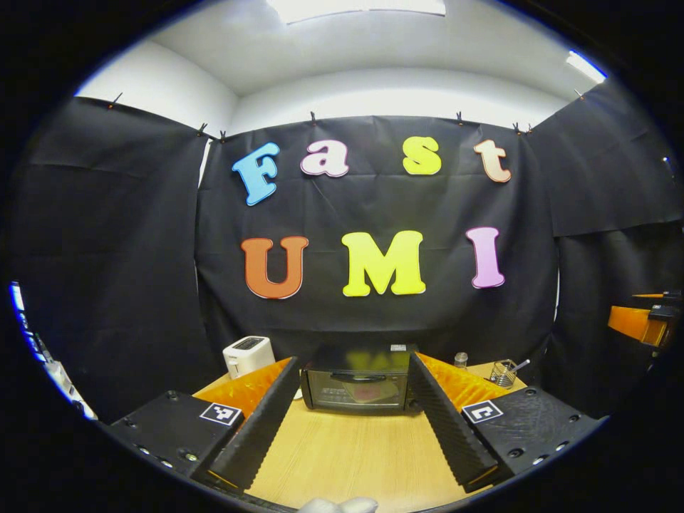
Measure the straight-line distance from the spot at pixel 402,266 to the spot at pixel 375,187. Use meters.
Roughly 0.406 m in a straight line.
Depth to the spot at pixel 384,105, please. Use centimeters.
98.9 cm.
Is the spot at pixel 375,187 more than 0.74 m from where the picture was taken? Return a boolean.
True
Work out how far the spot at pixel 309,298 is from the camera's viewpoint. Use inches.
About 35.9 in.
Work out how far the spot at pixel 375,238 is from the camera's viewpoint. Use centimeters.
It's roughly 93.6 cm from the lens.
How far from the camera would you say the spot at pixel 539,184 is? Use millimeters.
The camera is 774 mm from the spot at pixel 539,184.
